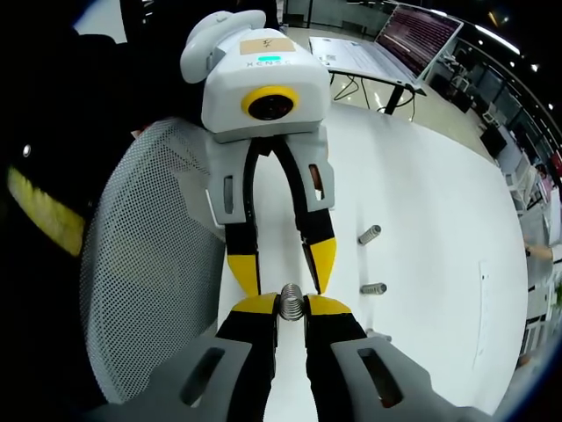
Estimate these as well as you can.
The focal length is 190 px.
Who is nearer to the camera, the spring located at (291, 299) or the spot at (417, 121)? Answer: I'd say the spring located at (291, 299).
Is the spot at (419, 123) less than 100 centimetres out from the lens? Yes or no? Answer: no
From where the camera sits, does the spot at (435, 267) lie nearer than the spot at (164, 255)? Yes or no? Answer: no
